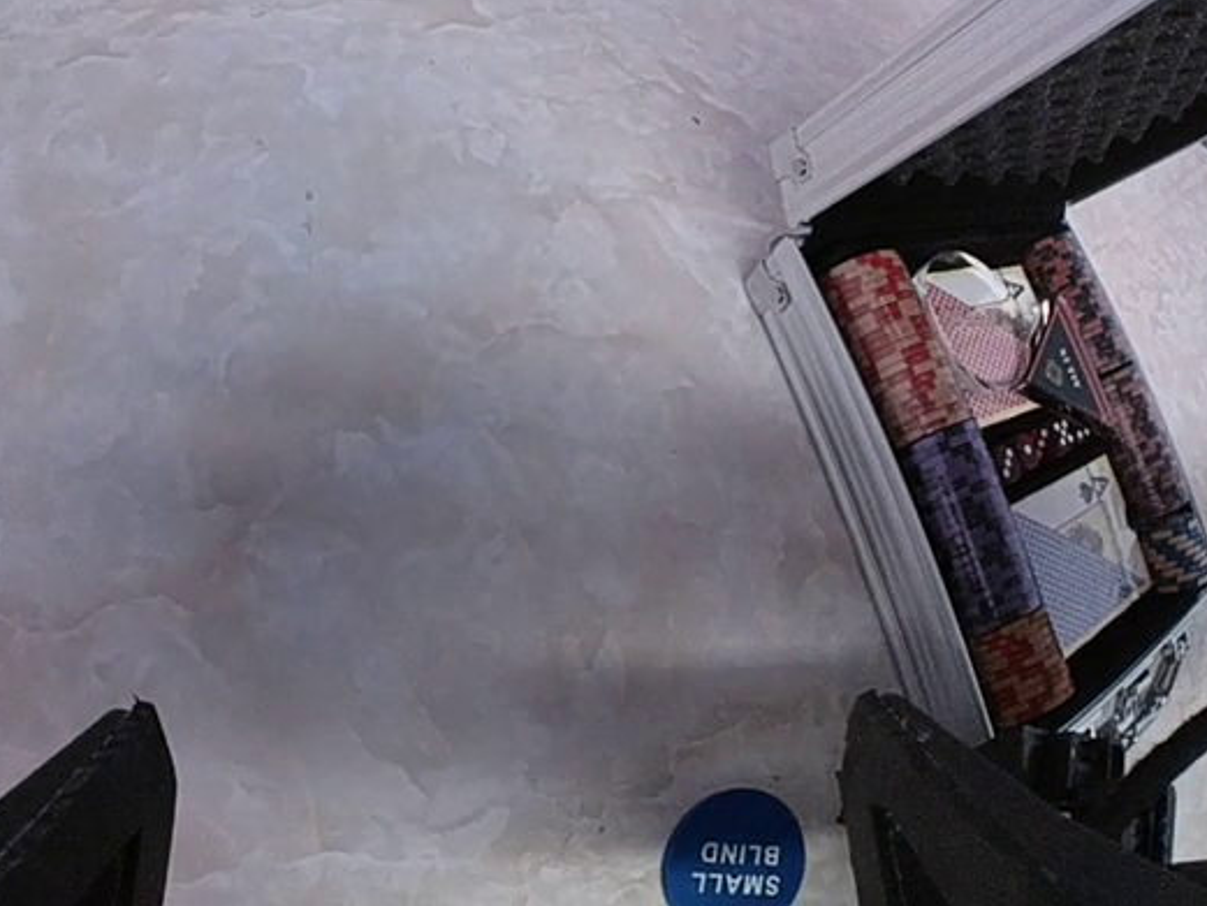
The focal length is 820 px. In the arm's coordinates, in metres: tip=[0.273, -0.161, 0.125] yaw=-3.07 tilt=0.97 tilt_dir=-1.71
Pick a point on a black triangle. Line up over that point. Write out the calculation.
Black triangle: at (1071, 364)
Spot straight below the gripper: (369, 754)
Offset right in the picture ~ 0.287 m
Offset up in the picture ~ 0.130 m
Picture right, in the arm's axes = (cos(yaw), sin(yaw)) = (cos(-3.07), sin(-3.07)) = (-0.997, -0.072)
Picture up, in the arm's axes = (-sin(yaw), cos(yaw)) = (0.072, -0.997)
Move = offset right * picture right + offset up * picture up = 0.287 * (-0.997, -0.072) + 0.130 * (0.072, -0.997) = (-0.277, -0.150) m
Goal = tip + move = (0.273, -0.161) + (-0.277, -0.150) = (-0.004, -0.311) m
Distance to move = sqrt((-0.277)**2 + (-0.150)**2) = 0.315 m
Lined up before moving (within 0.02 m)? 0.315 >= 0.02, so no
